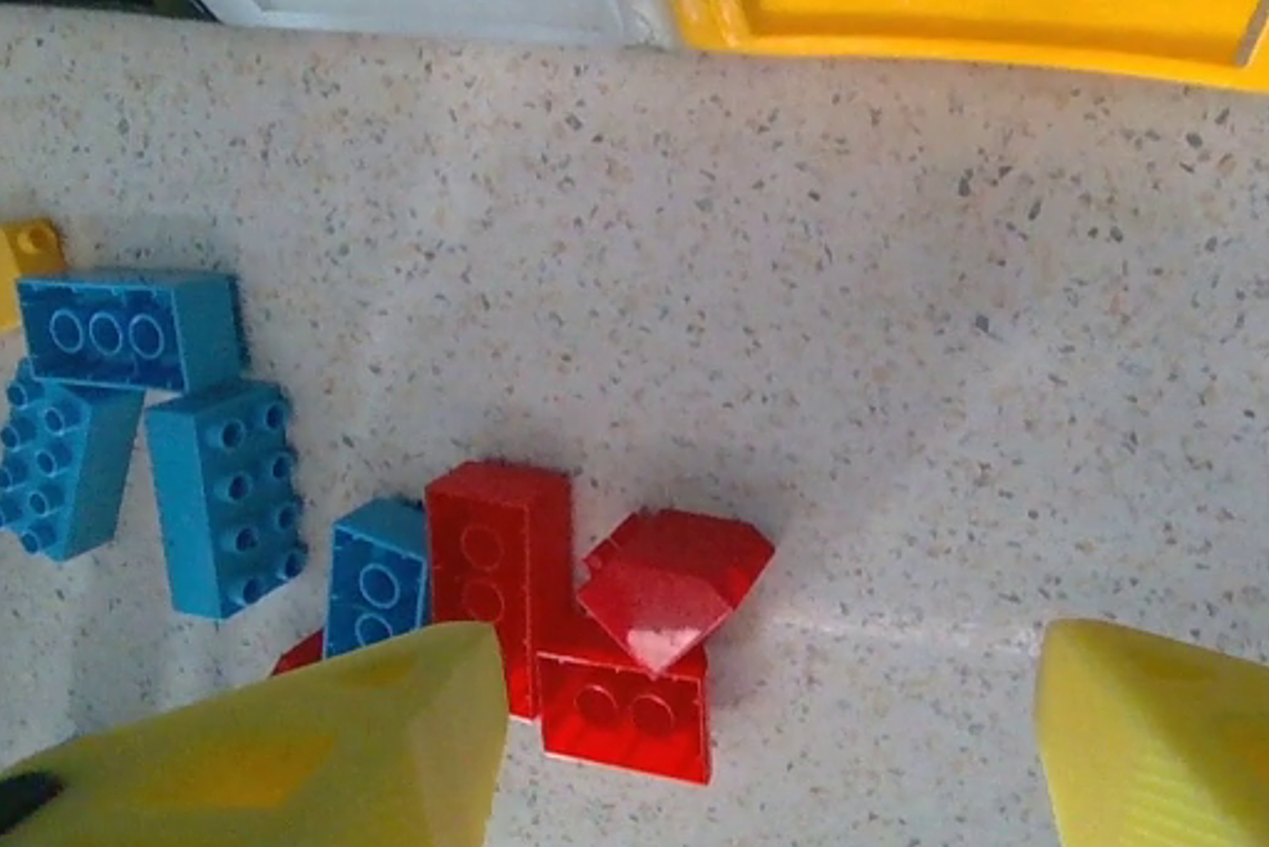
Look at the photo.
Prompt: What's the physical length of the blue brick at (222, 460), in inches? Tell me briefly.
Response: Taking its longest dimension, the blue brick at (222, 460) measures about 2.5 inches.

